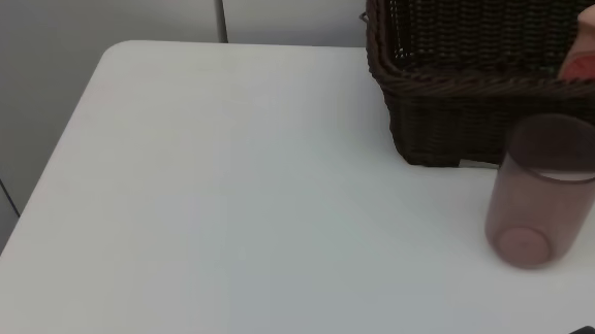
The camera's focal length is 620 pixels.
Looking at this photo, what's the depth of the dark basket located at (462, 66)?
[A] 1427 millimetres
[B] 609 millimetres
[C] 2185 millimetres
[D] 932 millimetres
B
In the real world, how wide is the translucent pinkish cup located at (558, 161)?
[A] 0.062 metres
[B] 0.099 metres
A
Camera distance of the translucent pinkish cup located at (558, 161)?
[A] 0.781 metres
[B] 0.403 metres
B
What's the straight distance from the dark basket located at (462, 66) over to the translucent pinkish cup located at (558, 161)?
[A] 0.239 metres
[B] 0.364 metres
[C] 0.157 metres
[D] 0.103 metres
A
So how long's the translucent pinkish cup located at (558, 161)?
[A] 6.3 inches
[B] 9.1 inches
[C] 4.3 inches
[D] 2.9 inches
C
